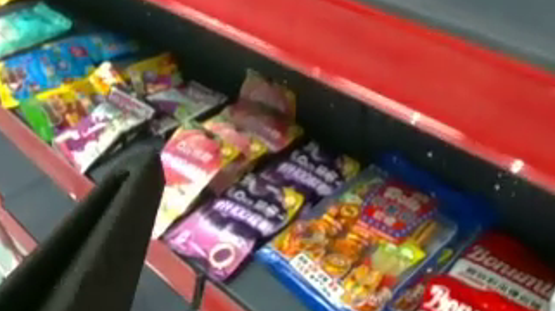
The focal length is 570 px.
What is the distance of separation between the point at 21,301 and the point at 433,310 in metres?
0.53

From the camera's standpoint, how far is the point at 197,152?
2.614 feet

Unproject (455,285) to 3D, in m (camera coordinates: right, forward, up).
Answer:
(0.188, 0.578, -0.137)

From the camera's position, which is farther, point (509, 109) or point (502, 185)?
point (502, 185)

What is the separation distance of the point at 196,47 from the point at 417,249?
22.08 inches

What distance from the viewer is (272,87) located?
2.937 ft

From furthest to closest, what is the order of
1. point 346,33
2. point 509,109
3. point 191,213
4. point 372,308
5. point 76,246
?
point 191,213, point 372,308, point 346,33, point 509,109, point 76,246

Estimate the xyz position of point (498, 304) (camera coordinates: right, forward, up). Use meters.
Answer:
(0.225, 0.553, -0.151)

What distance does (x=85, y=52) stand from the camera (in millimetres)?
1084

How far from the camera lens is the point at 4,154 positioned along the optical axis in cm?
152.6

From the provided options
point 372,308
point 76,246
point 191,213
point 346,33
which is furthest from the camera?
point 191,213

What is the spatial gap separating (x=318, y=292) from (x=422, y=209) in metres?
0.17

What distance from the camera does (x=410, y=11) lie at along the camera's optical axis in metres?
0.24

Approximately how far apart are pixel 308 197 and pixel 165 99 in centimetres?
35.0

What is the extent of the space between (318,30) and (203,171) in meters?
0.52

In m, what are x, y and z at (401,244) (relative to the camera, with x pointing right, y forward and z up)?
(0.144, 0.637, -0.101)

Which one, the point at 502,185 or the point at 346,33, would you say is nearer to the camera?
the point at 346,33

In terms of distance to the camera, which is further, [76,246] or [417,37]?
[417,37]

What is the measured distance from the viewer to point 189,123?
85.1 cm

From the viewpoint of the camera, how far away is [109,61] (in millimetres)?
1074

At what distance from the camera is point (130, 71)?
1.03 meters

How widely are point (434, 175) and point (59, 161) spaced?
540 mm

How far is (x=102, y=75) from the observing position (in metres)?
1.01
